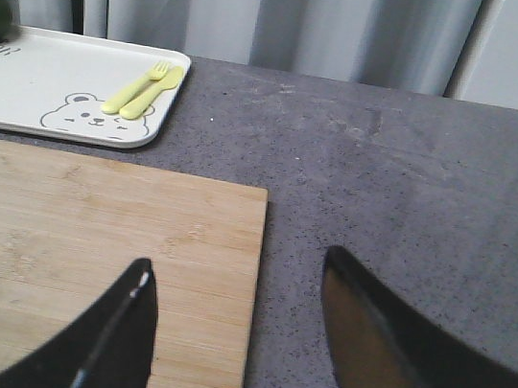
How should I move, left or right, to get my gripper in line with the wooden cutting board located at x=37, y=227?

left

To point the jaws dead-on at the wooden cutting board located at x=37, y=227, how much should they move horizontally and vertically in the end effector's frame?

151 millimetres left and 102 millimetres down

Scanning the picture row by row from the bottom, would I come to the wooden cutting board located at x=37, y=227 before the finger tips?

no

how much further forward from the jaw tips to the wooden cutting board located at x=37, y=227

216 millimetres

